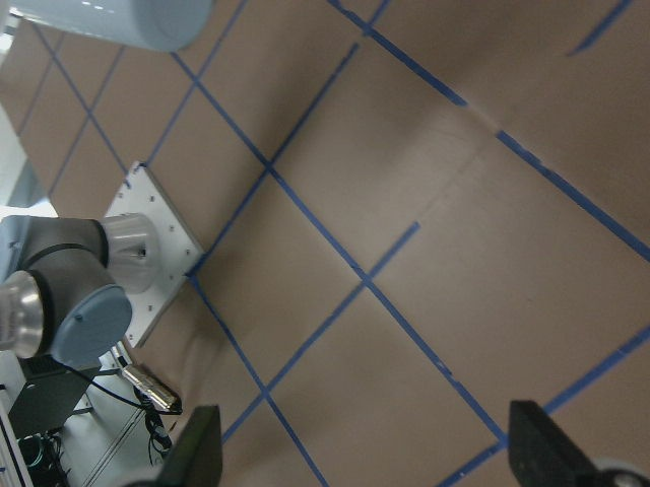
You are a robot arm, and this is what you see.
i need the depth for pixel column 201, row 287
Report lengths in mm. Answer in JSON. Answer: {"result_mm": 797}
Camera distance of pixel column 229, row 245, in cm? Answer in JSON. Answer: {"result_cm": 76}
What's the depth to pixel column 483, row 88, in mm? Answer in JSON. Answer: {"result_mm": 539}
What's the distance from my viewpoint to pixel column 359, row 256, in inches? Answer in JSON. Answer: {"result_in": 25}
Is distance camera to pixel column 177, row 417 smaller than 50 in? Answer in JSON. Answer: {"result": true}
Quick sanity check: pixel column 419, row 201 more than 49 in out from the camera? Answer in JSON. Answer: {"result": false}
